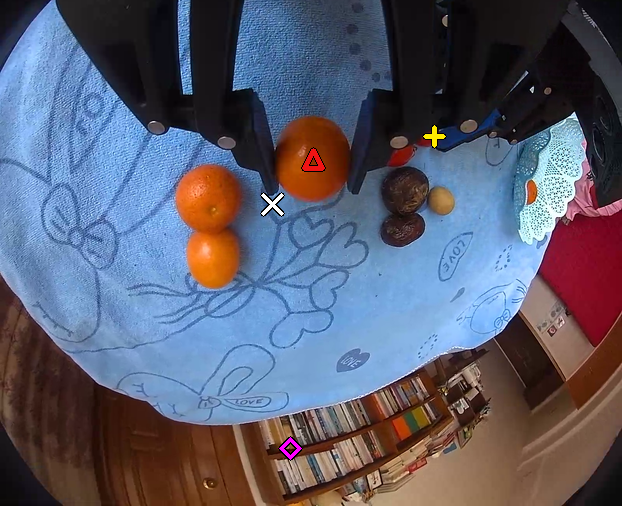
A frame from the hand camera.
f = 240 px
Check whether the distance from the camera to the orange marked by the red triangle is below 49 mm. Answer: no
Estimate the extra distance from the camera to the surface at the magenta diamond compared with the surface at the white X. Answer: 750 mm
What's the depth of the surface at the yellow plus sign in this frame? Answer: 143 mm
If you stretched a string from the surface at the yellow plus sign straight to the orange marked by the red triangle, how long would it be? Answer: 107 mm
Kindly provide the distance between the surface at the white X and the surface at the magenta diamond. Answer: 1298 mm
